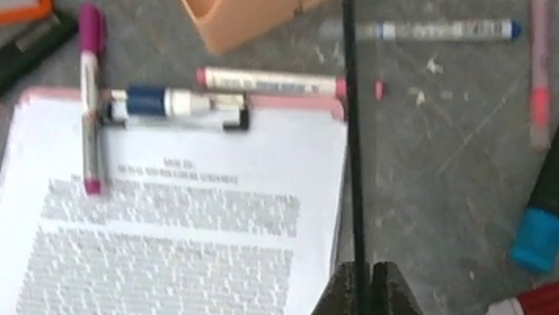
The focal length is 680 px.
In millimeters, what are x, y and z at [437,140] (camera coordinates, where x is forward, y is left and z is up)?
(434, -103, 11)

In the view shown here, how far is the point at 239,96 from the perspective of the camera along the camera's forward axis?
453mm

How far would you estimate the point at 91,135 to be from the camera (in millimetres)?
452

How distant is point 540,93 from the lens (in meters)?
0.426

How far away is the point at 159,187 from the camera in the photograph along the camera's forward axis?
44.5 cm

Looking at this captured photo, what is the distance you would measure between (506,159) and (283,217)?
0.147m

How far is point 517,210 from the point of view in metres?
0.410

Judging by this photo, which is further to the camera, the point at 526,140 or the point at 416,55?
the point at 416,55

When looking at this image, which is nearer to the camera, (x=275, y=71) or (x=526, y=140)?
(x=526, y=140)

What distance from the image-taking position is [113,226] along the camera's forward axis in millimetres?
440

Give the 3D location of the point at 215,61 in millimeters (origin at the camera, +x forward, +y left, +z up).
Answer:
(477, 41, 64)

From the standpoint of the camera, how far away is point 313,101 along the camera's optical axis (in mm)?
452

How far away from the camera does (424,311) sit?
397 mm

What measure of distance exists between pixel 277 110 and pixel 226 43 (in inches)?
2.39

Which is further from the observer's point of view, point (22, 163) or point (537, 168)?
point (22, 163)

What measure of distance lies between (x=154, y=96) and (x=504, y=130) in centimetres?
22.5

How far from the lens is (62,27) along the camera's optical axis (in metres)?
0.491

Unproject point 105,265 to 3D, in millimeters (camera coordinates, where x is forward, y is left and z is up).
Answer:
(432, 104, -67)

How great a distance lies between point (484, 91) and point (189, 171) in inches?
7.87

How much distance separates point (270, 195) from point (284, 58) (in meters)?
0.099

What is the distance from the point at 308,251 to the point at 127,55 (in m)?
0.189
